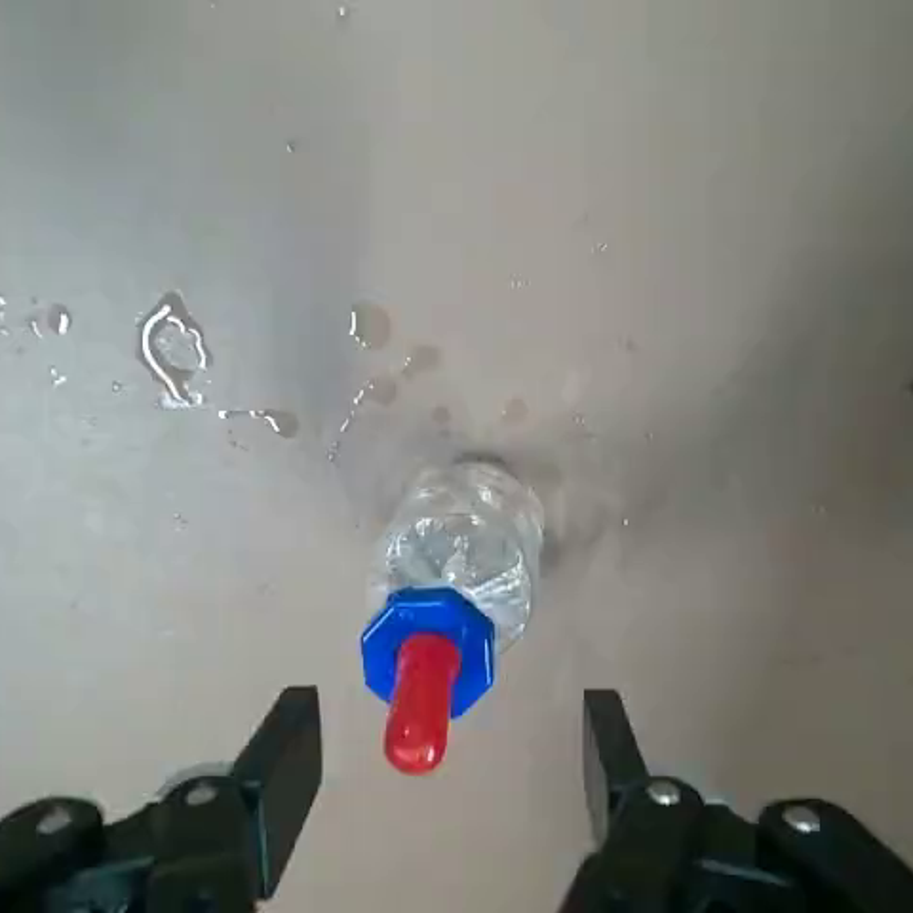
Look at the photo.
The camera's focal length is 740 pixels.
Q1. Euclidean distance, fingertips → the blue collar at (455, 624)?
(1) 0.026 m
(2) 0.074 m
(3) 0.052 m
(4) 0.037 m
A1. 4

